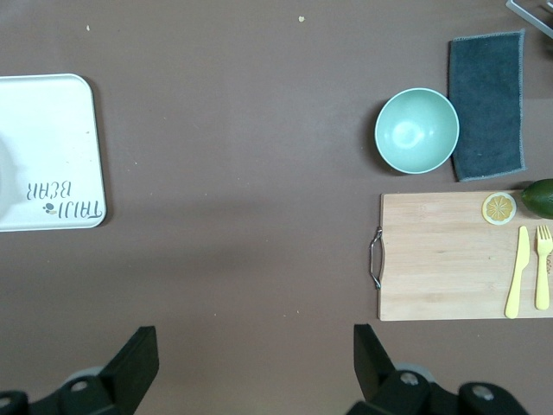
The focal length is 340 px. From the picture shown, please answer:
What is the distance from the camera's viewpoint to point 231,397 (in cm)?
65.9

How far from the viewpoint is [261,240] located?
0.609 metres

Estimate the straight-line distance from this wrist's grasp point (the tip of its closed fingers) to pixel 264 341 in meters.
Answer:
0.514

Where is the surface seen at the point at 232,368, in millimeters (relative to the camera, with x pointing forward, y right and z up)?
(649, -89, -312)

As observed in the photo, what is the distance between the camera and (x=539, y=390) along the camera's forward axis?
2.111 feet

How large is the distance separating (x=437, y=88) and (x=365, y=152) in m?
0.162

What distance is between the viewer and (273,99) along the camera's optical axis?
1.879 feet

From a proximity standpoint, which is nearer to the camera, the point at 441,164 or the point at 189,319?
the point at 441,164

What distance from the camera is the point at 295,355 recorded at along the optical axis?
2.107ft

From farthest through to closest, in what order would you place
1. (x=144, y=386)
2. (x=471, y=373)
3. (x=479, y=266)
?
(x=471, y=373) → (x=479, y=266) → (x=144, y=386)

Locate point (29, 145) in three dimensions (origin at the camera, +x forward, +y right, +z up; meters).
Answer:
(0.589, -0.443, 0.113)

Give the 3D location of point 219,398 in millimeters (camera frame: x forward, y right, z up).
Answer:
(659, -118, -376)

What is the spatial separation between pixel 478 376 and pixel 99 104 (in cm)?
86.6

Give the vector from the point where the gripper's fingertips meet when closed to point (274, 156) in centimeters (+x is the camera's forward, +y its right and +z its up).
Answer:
(42.3, 0.4, 15.1)

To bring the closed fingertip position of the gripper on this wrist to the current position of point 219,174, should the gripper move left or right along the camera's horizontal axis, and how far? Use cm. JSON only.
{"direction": "left", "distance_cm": 9.3}

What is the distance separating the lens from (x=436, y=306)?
2.009 ft

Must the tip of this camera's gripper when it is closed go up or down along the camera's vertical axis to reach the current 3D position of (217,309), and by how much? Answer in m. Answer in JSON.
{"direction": "down", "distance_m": 0.129}

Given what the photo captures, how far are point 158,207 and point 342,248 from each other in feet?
1.121

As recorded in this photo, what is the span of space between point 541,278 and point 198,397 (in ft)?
2.250

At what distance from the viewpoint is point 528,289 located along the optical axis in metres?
0.606

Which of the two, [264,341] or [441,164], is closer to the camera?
[441,164]

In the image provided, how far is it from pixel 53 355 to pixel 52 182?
1.118 feet

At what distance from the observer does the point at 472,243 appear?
595mm

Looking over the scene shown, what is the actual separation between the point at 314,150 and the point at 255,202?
140mm

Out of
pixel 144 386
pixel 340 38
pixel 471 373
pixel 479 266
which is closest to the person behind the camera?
pixel 144 386

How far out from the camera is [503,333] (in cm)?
62.8
